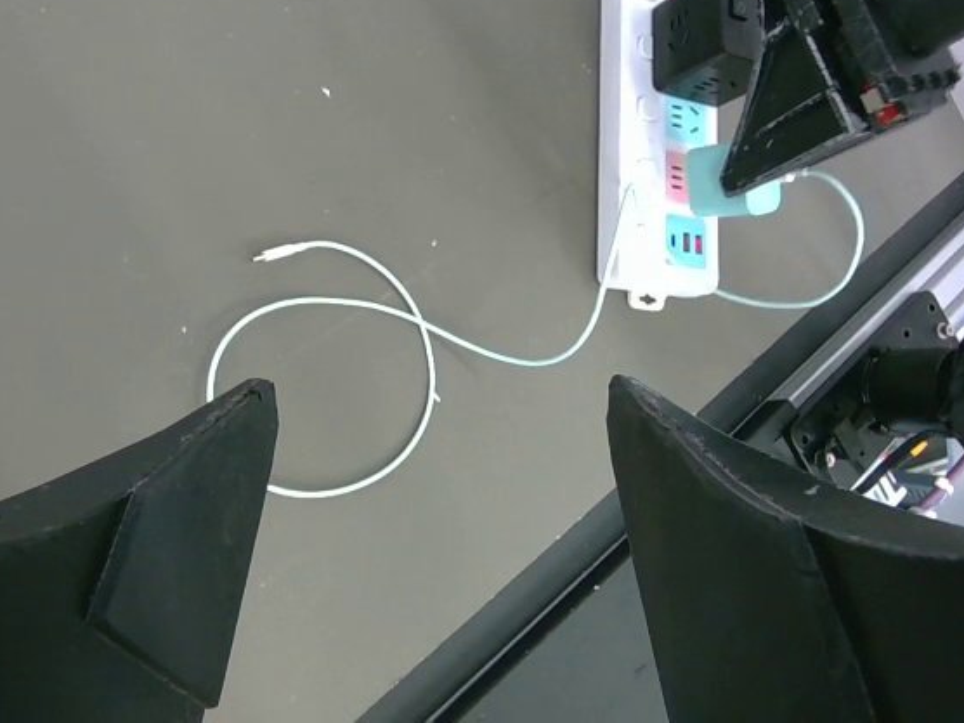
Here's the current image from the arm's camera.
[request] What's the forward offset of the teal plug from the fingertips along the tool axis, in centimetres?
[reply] 21.7 centimeters
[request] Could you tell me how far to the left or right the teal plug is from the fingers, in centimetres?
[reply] Right 15.5 centimeters
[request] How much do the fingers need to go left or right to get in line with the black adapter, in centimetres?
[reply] Right 15.5 centimeters
